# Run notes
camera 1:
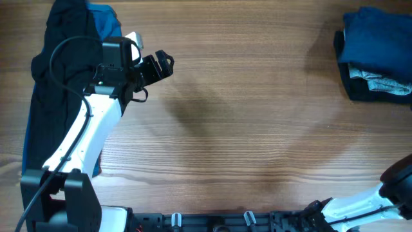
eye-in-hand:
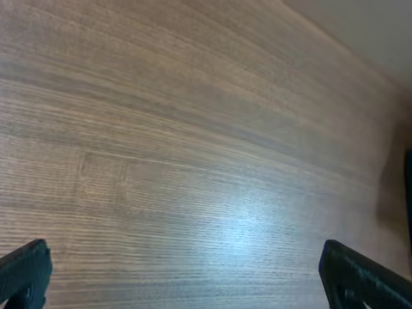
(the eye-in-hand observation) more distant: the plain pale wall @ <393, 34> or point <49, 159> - the plain pale wall @ <393, 34>
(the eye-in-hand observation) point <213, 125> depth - 30.7 centimeters
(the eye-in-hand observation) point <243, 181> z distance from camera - 32.0 centimeters
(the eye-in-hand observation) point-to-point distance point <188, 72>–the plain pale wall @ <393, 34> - 38.1 centimeters
